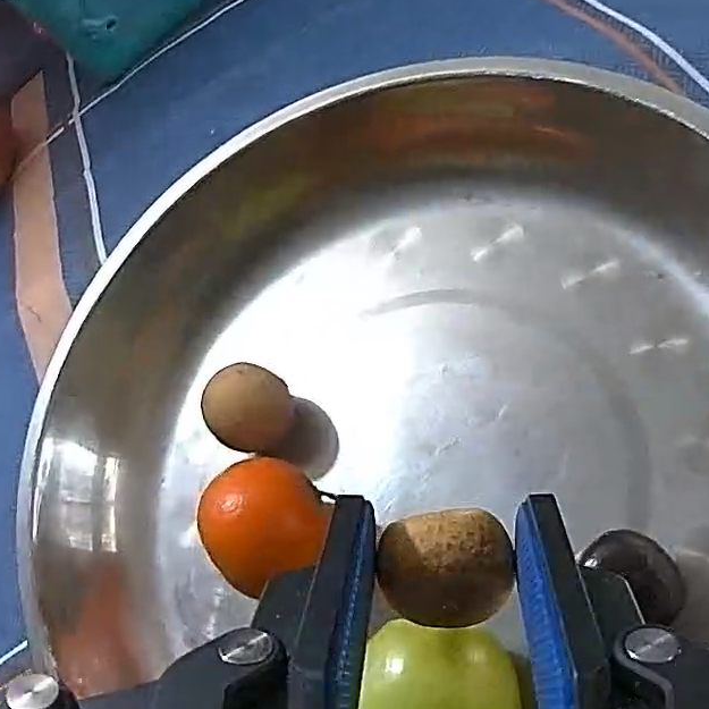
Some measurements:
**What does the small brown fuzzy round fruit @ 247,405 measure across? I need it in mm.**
27 mm

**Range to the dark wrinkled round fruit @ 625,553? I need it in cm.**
14.1 cm

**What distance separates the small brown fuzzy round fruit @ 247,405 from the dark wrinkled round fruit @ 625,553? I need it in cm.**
10.5 cm

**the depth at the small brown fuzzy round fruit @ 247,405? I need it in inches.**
7.3 in

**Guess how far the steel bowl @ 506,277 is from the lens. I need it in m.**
0.198 m

